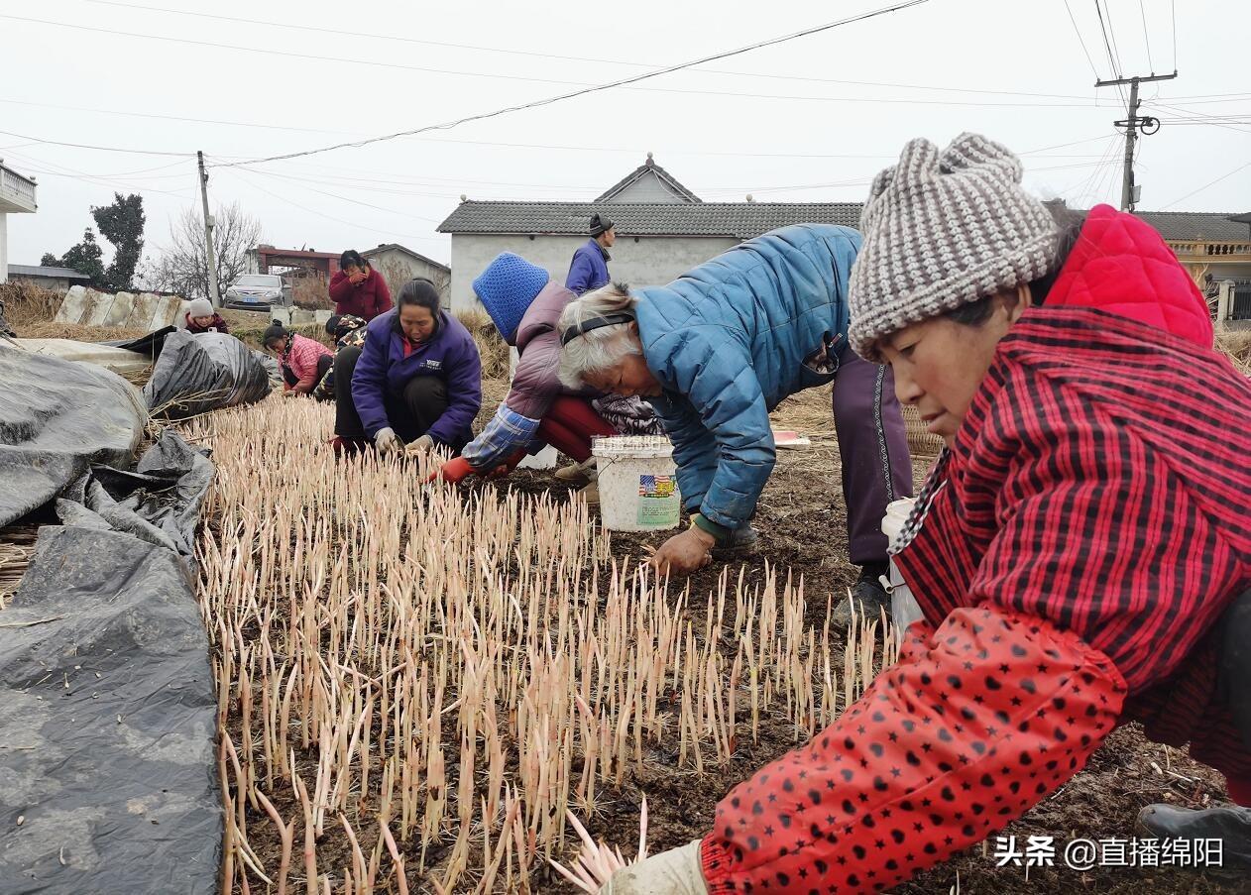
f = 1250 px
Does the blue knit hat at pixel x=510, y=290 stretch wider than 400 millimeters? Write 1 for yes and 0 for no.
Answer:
0
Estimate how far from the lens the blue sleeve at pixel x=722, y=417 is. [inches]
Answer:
It's roughly 111.6 inches from the lens.
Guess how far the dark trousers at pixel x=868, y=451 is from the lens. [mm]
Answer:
Roughly 2794 millimeters.
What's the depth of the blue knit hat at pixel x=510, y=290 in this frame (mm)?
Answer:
4044 millimeters.
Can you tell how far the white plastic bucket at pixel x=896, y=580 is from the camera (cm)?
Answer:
The camera is 241.8 centimeters from the white plastic bucket at pixel x=896, y=580.
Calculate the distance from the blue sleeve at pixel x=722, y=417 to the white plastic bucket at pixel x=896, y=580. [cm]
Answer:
60.8 centimeters
